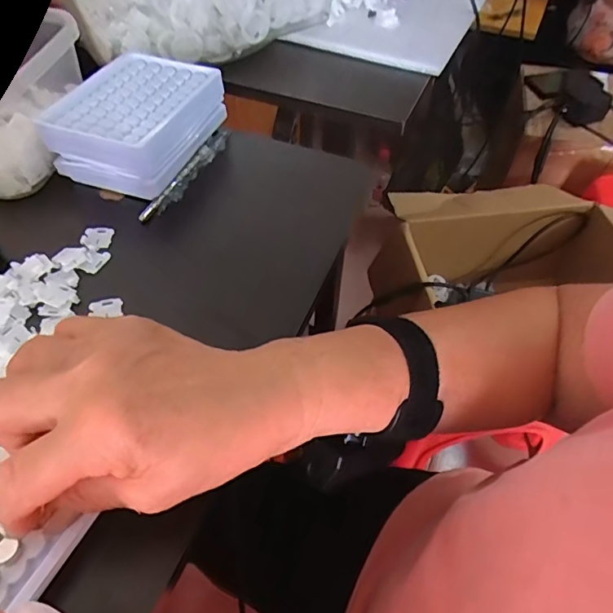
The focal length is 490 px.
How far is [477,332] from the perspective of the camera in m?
0.288

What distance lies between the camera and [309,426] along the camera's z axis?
232 mm

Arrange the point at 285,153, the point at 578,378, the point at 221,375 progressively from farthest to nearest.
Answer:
the point at 285,153 > the point at 578,378 > the point at 221,375

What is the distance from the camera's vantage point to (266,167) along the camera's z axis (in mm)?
444

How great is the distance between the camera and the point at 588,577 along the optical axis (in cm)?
17.4

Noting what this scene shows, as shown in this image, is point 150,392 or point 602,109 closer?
point 150,392

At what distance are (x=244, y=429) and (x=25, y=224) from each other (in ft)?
1.010

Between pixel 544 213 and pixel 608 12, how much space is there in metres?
1.100

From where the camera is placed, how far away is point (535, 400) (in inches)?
12.27

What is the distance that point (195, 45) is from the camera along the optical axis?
0.482 metres

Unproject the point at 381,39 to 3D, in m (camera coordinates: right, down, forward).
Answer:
(0.093, -0.329, 0.601)

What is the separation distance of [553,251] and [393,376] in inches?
22.72

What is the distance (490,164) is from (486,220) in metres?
0.872

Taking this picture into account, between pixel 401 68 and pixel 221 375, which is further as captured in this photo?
pixel 401 68

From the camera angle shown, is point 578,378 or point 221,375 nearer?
point 221,375

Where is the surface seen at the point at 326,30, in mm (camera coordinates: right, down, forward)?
(23, -317, 560)

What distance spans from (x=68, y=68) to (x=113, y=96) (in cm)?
6.7

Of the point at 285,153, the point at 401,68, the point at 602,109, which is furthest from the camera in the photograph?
the point at 602,109

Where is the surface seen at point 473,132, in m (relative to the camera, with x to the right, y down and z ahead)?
(0.434, -0.453, 1.270)

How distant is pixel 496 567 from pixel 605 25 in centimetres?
161.6

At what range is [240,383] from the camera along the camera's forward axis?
0.221 meters

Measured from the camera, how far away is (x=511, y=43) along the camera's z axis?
1191mm

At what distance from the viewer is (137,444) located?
18.3 cm
